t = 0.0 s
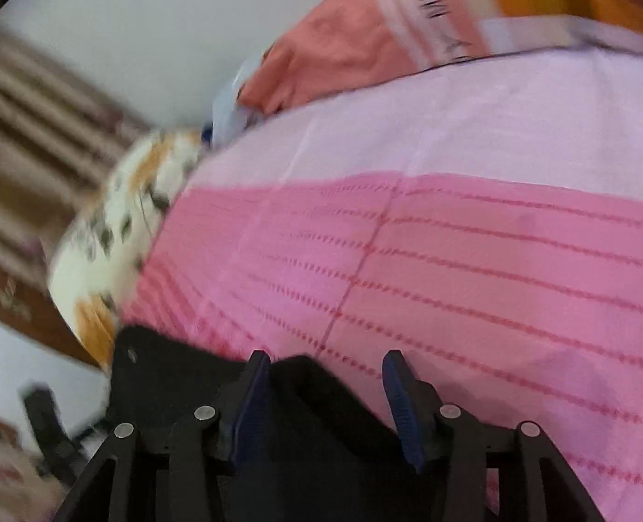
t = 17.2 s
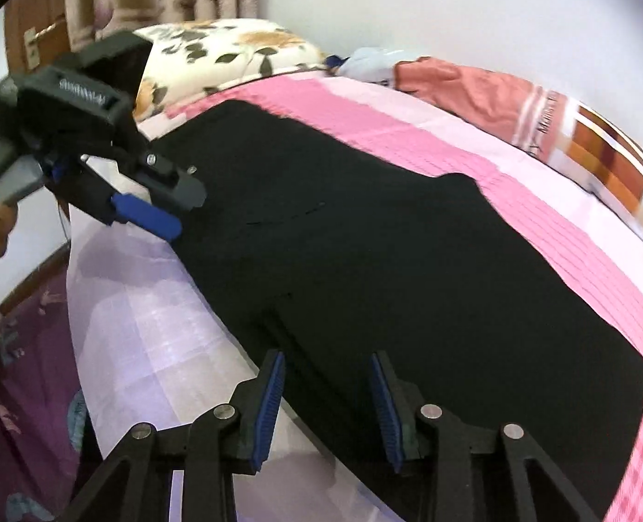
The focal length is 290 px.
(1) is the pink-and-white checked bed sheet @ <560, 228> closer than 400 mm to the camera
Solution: Yes.
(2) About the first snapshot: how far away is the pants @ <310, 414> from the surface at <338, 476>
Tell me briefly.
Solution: Around 32 mm, point to point.
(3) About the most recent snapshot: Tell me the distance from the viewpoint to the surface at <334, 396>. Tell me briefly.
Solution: Looks like 127 mm.
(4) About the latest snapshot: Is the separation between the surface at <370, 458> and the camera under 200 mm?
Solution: Yes.
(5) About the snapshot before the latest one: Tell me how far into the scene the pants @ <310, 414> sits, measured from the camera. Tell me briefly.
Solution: Estimated at 119 mm.
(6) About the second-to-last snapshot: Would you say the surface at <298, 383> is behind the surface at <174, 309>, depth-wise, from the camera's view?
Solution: No.
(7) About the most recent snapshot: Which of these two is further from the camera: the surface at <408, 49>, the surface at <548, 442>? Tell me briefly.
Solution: It would be the surface at <408, 49>.
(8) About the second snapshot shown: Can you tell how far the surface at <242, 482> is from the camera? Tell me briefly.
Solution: Maybe 101 mm.
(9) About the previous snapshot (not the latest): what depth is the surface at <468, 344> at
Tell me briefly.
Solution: About 102 mm.
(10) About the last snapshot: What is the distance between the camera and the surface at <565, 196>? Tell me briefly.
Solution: Somewhere near 301 mm.
